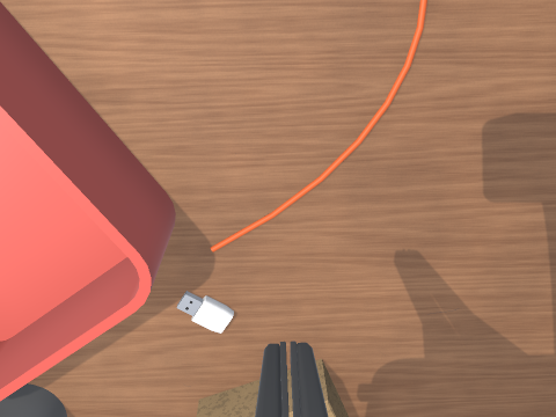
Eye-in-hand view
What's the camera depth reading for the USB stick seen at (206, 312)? about 32.7 cm
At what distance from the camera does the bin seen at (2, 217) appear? about 30.4 cm
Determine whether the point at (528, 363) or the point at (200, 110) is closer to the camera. the point at (200, 110)
